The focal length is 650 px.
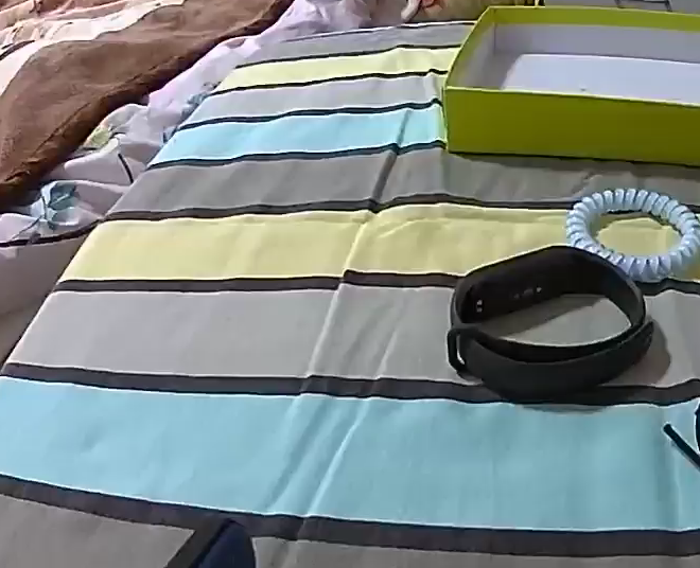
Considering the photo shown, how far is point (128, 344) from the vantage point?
245mm

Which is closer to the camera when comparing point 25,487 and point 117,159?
point 25,487

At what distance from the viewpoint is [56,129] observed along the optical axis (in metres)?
0.59

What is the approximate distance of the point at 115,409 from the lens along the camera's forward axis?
220 mm

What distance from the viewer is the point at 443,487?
0.557ft

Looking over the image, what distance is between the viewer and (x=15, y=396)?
0.24 m

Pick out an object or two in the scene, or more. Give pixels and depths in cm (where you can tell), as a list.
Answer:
- striped cloth [427,451]: 18.1 cm
- pale blue spiral hair tie [636,231]
- black rubber wristband [549,335]

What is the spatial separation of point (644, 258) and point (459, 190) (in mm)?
93

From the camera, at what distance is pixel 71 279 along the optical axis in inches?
11.51

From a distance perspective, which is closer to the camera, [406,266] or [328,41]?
[406,266]

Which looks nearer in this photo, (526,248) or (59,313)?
(526,248)

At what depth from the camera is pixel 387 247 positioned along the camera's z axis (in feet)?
0.85

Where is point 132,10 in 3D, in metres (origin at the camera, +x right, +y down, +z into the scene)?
(-0.401, -0.467, 1.023)

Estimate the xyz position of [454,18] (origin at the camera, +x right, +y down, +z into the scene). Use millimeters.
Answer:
(147, -424, 970)

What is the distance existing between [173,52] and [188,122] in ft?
1.19

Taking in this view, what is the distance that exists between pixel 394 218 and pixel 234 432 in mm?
116

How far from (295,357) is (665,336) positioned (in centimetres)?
12.4

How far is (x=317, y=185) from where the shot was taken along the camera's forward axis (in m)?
0.31
